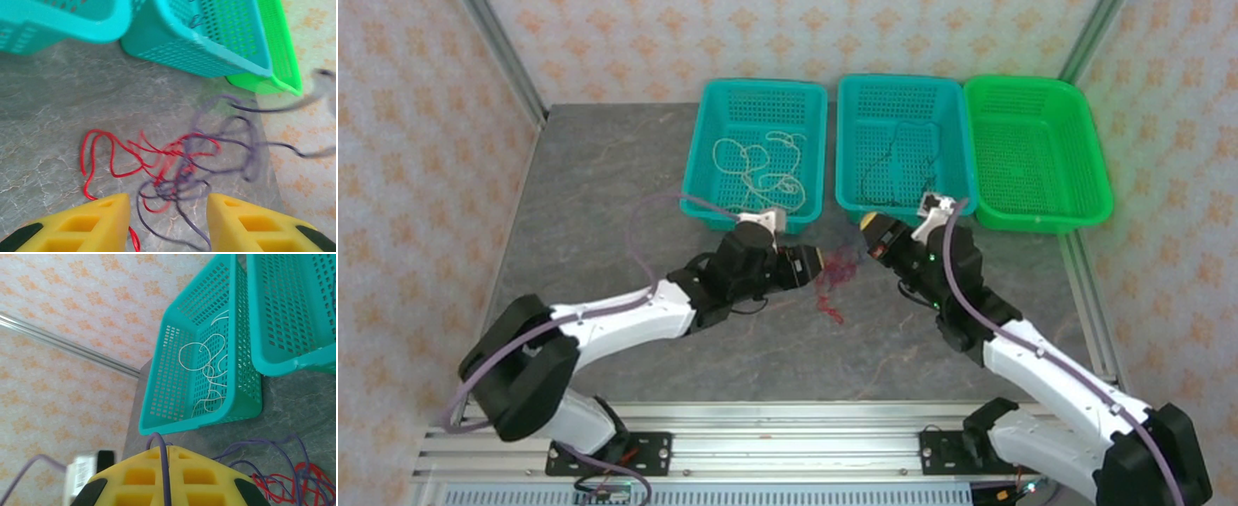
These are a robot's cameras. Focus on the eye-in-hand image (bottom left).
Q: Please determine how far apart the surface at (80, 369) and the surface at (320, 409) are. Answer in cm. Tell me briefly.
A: Close to 79.3 cm.
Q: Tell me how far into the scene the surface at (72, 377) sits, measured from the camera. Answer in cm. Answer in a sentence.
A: It's about 79.4 cm away.
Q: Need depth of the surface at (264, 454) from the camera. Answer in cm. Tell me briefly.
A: Somewhere near 28.8 cm.
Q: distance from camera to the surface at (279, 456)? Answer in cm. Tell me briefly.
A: 27.0 cm, roughly.
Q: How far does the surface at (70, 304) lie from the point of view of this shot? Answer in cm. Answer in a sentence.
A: That's 65.5 cm.
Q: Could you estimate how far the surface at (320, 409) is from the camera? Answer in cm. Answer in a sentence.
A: It's about 24.8 cm away.
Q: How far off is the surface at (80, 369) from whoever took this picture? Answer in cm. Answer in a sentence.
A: It's roughly 82.1 cm from the lens.
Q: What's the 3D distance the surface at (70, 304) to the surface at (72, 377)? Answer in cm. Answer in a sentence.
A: I get 27.8 cm.
